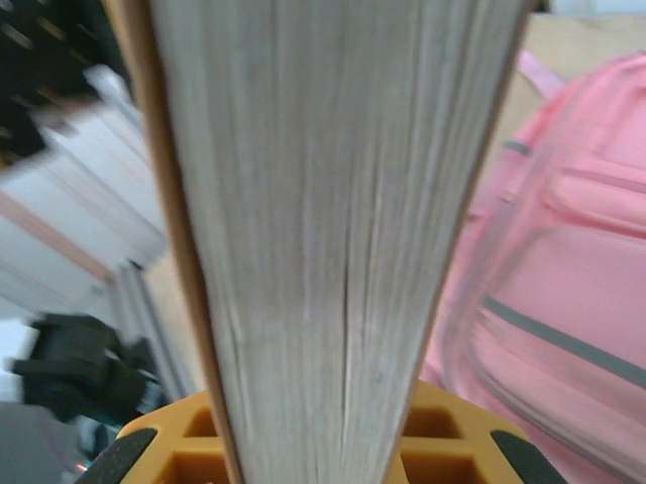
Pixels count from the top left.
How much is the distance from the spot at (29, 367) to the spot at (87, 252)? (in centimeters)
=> 34.0cm
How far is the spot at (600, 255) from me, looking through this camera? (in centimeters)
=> 26.0cm
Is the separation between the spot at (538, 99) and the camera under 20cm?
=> no
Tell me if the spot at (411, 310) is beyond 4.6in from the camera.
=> no
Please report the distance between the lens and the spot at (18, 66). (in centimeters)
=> 16.6cm
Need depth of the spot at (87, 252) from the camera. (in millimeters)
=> 654mm
